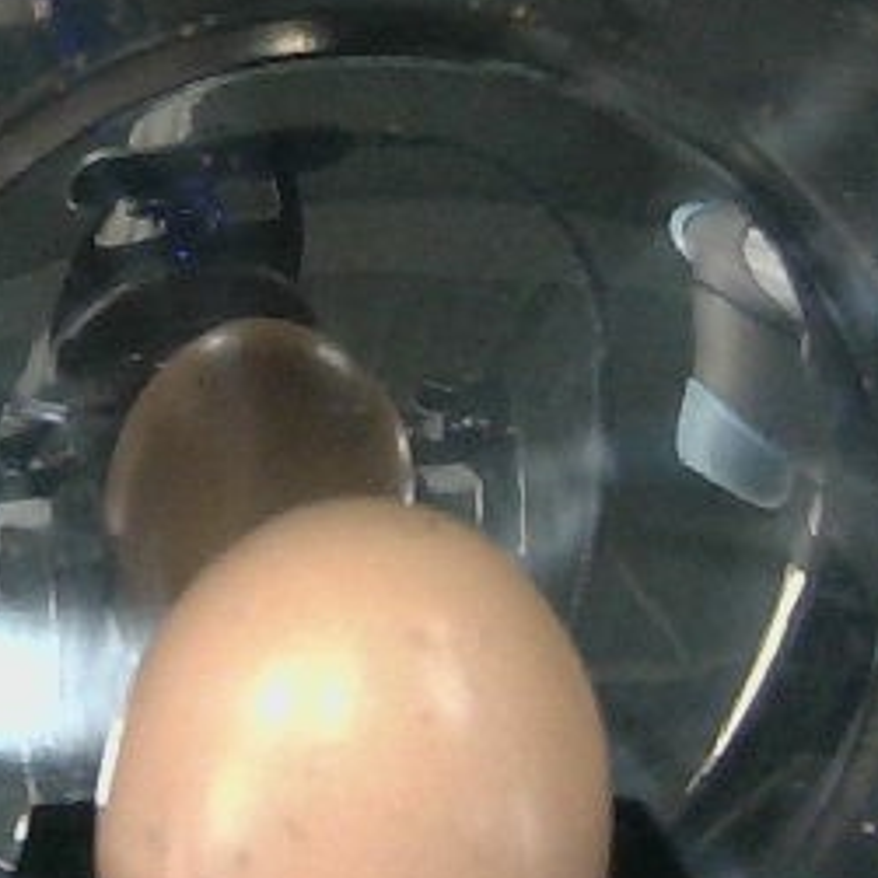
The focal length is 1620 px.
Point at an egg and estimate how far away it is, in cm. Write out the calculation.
Position in the image: (358, 781)
Opposite edges: (99, 823), (606, 823)
Apparent size = 606 - 99 = 507 px
True size ≈ 4.2 cm
Distance = focal length * true size / apparent size = 1620 * 4.2 / 507 = 13.4 cm
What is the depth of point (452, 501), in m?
0.225
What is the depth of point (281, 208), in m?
0.220
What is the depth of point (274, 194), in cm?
21.8
